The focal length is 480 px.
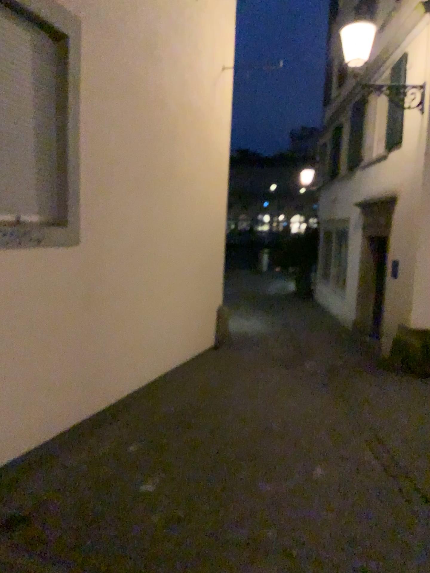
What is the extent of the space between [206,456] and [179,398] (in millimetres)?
1386

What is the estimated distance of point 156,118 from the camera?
4.82 meters

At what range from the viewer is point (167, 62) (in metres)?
4.99

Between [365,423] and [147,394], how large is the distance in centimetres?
212

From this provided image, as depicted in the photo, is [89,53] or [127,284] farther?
[127,284]

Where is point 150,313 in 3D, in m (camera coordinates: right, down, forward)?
(-0.67, 0.35, 5.00)

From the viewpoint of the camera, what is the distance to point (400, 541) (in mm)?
2525

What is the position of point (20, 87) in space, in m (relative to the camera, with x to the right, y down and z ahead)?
(-1.19, -1.18, 2.94)

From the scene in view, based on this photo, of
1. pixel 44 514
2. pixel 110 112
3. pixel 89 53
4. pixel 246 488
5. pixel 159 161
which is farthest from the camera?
pixel 159 161

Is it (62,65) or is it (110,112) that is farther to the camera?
(110,112)

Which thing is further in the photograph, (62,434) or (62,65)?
(62,434)

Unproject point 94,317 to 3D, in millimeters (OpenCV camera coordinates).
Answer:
(-966, 303, 3865)

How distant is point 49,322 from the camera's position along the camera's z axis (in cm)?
325

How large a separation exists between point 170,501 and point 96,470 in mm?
617

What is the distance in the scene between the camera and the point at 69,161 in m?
3.39

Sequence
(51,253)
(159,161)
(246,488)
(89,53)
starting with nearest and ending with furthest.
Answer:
(246,488), (51,253), (89,53), (159,161)

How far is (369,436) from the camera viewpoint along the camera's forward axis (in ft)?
13.6

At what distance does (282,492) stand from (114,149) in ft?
9.50

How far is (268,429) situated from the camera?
13.6 ft

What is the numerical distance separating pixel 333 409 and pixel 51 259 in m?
3.17

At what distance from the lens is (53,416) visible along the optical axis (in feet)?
11.1

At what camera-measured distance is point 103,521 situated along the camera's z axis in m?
2.51

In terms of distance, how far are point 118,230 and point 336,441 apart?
2.56m
